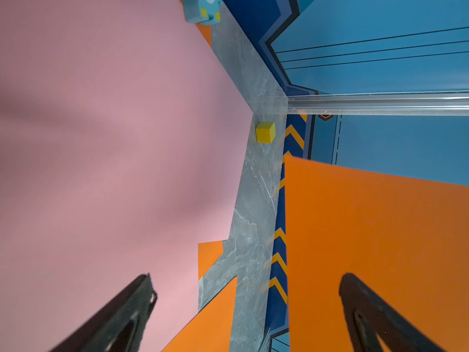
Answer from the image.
Suppose a leash fixed at the camera lets a toy go as far as the small yellow cube at (266, 127) at most. Could the toy get to the blue owl toy?
Answer:
yes
Pulled directly away from the camera, would the blue owl toy lead the way ahead of the small yellow cube at (266, 127)?
Answer:
no
